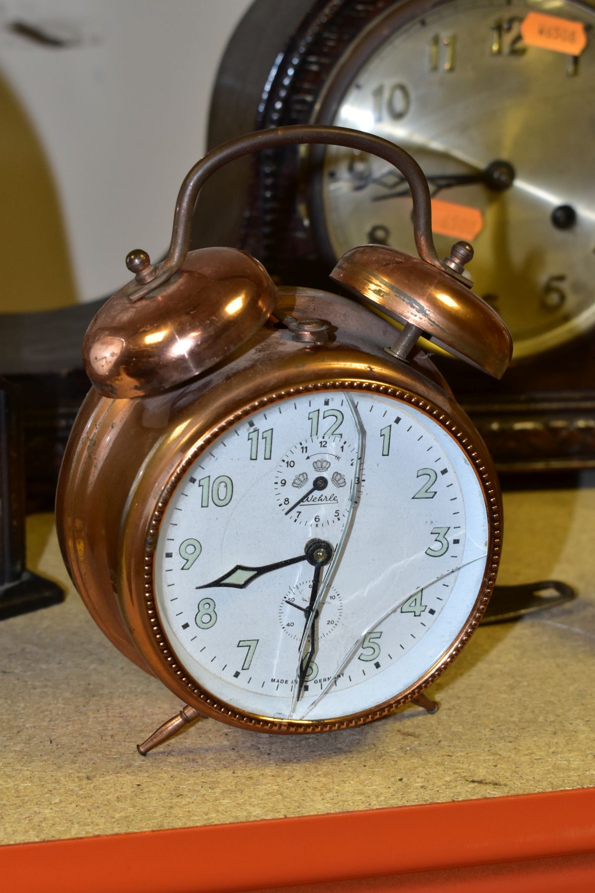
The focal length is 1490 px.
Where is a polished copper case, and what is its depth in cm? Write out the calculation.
Location: (181, 428)
Edges: (74, 579), (420, 353)
Size in the image = √((420 - 74)² + (579 - 353)²) = 413 px
Physical size ≈ 11.4 cm
Distance = focal length · physical size / size in the image = 1490 · 11.4 / 413 = 41.1 cm
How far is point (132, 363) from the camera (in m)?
0.390
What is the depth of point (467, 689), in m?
0.474
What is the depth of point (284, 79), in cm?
56.0
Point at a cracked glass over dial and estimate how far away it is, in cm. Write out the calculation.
Location: (350, 556)
Edges: (186, 669), (454, 441)
Size in the image = √((454 - 186)² + (669 - 441)²) = 352 px
Physical size ≈ 10.0 cm
Distance = focal length · physical size / size in the image = 1490 · 10.0 / 352 = 42.3 cm
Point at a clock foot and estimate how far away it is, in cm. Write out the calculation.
Location: (169, 729)
Edges: (138, 752), (197, 710)
Size in the image = √((197 - 138)² + (752 - 710)²) = 72 px
Physical size ≈ 2.1 cm
Distance = focal length · physical size / size in the image = 1490 · 2.1 / 72 = 43.5 cm
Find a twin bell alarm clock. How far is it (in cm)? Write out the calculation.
Location: (284, 474)
Edges: (270, 729), (306, 126)
Size in the image = √((306 - 270)² + (729 - 126)²) = 604 px
Physical size ≈ 16.8 cm
Distance = focal length · physical size / size in the image = 1490 · 16.8 / 604 = 41.4 cm
